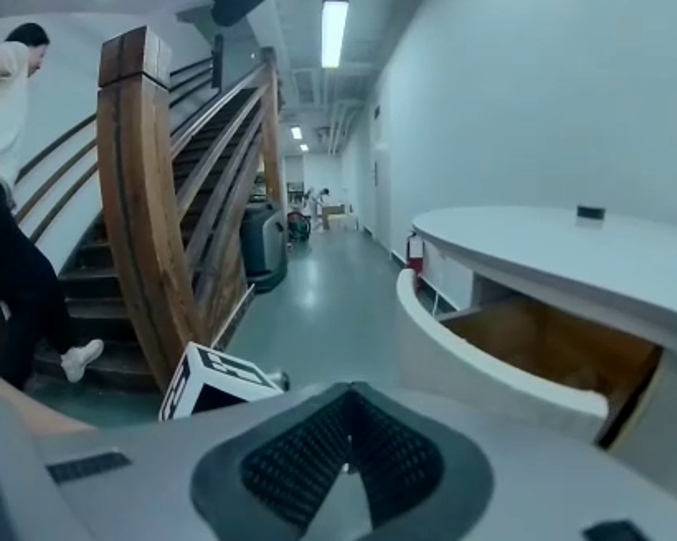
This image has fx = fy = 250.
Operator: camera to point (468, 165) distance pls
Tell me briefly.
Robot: The camera is separated from point (468, 165) by 106.7 centimeters.
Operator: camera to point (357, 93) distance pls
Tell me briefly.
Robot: The camera is separated from point (357, 93) by 307.1 centimeters.
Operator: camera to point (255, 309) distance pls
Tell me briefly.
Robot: The camera is separated from point (255, 309) by 170.3 centimeters.
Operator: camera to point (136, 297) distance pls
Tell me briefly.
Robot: The camera is separated from point (136, 297) by 60.8 centimeters.
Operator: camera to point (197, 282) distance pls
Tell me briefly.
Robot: The camera is separated from point (197, 282) by 114.6 centimeters.
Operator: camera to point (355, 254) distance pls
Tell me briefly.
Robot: The camera is separated from point (355, 254) by 275.3 centimeters.
